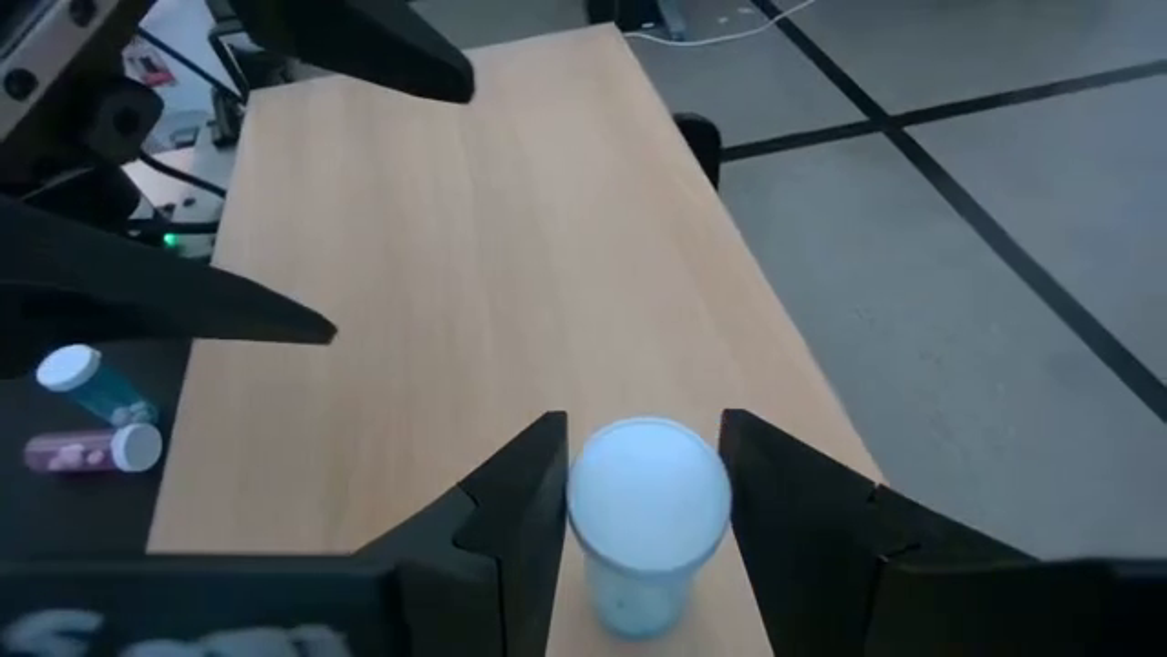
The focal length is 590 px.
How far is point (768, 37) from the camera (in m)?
2.26
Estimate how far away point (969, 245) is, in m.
1.54
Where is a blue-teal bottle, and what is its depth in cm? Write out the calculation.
Position in the image: (646, 521)
Endpoints: (580, 545), (729, 504)
Apparent size = sqrt((729 - 580)^2 + (545 - 504)^2) = 155 px
Real size ≈ 2.4 cm
Depth = focal length * real size / apparent size = 590 * 2.4 / 155 = 9.1 cm
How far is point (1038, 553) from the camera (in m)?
1.06
